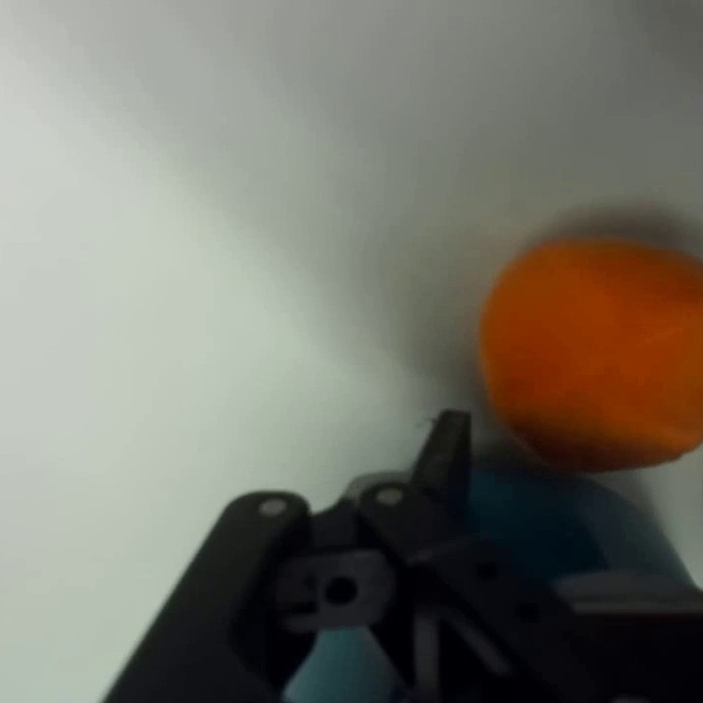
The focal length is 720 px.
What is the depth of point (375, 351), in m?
0.19
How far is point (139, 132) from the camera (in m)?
0.17
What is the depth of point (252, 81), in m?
0.16
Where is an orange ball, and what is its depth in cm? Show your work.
Location: (615, 330)
Edge pixels: (607, 469), (621, 241)
Span in pixels = √((621 - 607)² + (469 - 241)²) = 228 px
Actual span ≈ 5.1 cm
Depth = focal length · actual span / span in pixels = 720 · 5.1 / 228 = 16.1 cm
